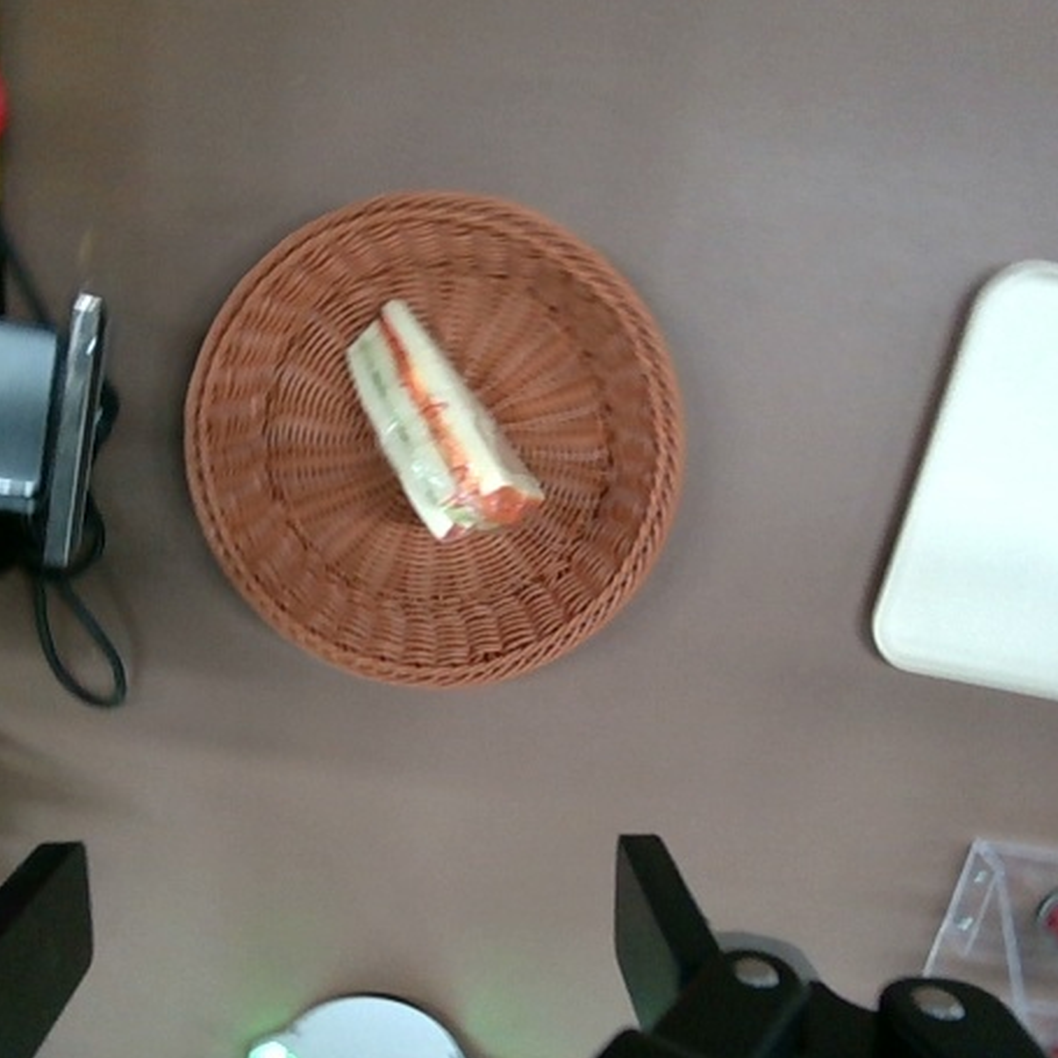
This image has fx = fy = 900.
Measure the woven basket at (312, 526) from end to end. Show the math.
Physical size ≈ 28.9 cm
Endpoints: (187, 439), (680, 439)
Size in the image = 680 - 187 = 493 px
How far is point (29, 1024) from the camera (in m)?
0.12
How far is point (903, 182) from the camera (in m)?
0.53
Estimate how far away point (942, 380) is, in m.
0.57
